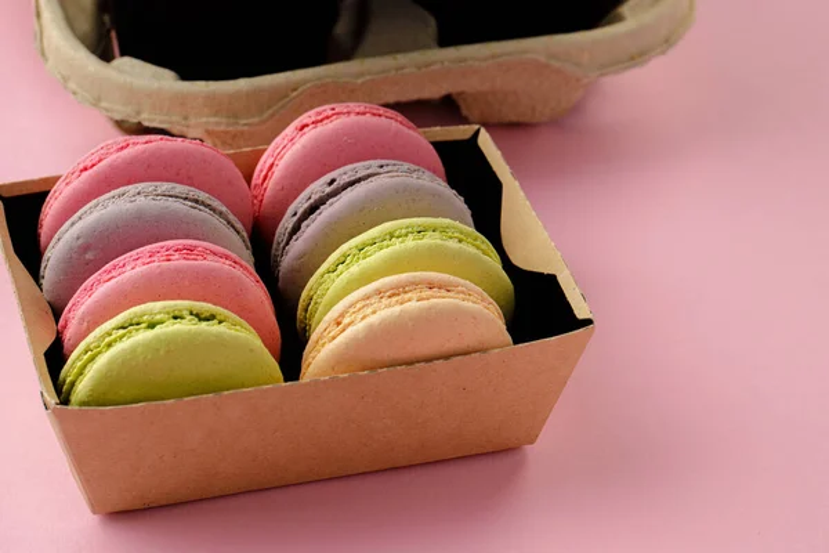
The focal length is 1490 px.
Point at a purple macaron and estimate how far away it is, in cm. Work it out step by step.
Pixel: (131, 232)
Edge pixels: (40, 263), (223, 205)
Apparent span = sqrt((223 - 40)**2 + (263 - 205)**2) = 192 px
Actual span ~ 4.2 cm
Distance = focal length * actual span / apparent span = 1490 * 4.2 / 192 = 32.6 cm
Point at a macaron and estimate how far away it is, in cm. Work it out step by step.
Pixel: (166, 357)
Edge pixels: (61, 371), (263, 346)
Apparent span = sqrt((263 - 61)**2 + (371 - 346)**2) = 204 px
Actual span ~ 4.1 cm
Distance = focal length * actual span / apparent span = 1490 * 4.1 / 204 = 29.9 cm
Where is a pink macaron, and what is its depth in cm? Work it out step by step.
Pixel: (172, 285)
Edge pixels: (75, 293), (263, 285)
Apparent span = sqrt((263 - 75)**2 + (293 - 285)**2) = 188 px
Actual span ~ 4.0 cm
Distance = focal length * actual span / apparent span = 1490 * 4.0 / 188 = 31.7 cm
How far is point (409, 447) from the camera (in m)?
0.329
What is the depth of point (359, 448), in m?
0.324
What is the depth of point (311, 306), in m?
0.331
